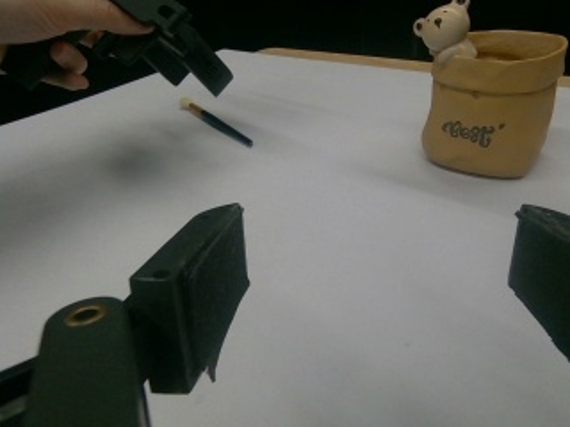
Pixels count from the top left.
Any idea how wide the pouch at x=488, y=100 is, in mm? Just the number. 74
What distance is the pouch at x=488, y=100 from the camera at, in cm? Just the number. 22.5
